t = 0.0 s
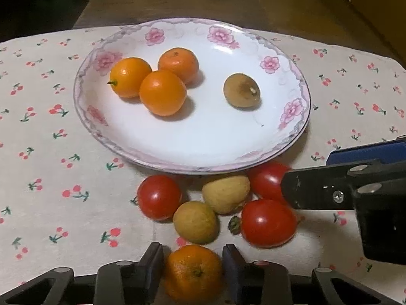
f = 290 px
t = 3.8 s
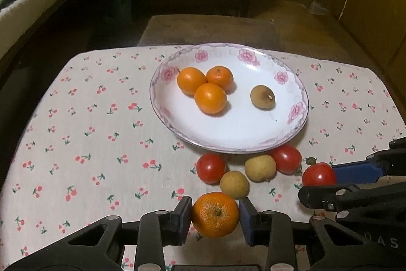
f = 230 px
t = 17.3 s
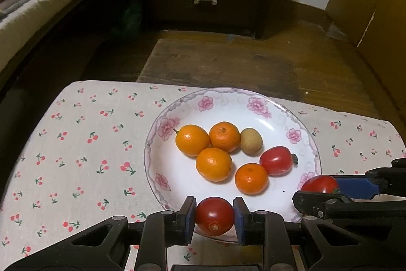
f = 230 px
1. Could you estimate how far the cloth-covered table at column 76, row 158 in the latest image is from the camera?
Looking through the camera, the cloth-covered table at column 76, row 158 in the latest image is about 232 mm away.
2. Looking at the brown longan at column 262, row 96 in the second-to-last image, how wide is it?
The estimated width of the brown longan at column 262, row 96 in the second-to-last image is 29 mm.
